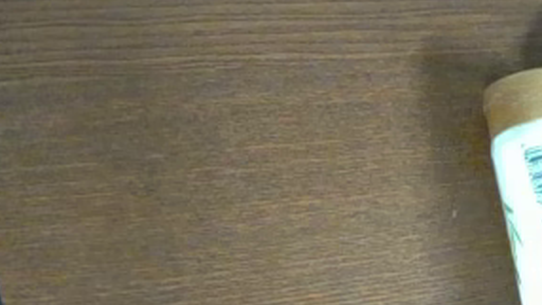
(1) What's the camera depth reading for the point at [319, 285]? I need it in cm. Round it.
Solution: 30 cm
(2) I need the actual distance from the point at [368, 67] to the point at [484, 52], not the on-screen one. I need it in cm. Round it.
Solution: 7 cm
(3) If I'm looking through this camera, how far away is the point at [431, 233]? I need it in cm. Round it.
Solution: 31 cm
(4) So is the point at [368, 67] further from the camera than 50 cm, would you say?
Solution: No
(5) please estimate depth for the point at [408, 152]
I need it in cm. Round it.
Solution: 32 cm
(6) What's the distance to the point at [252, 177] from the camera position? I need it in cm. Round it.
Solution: 32 cm
